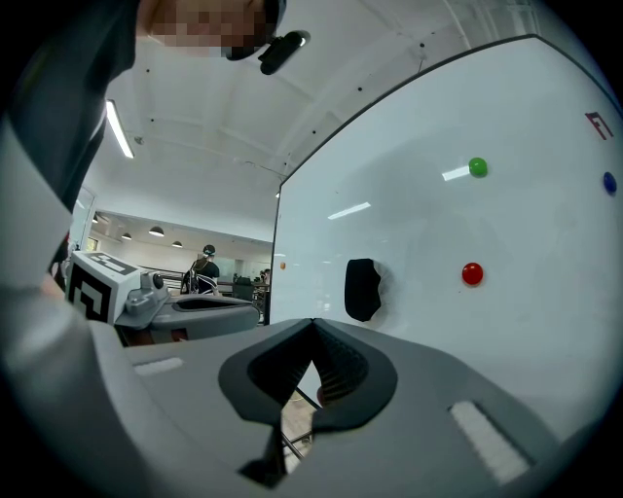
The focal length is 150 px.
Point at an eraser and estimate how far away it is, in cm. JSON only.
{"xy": [362, 289], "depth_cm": 24.5}
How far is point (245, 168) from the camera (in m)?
3.117
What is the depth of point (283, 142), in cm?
242.5
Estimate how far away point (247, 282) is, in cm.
322.6
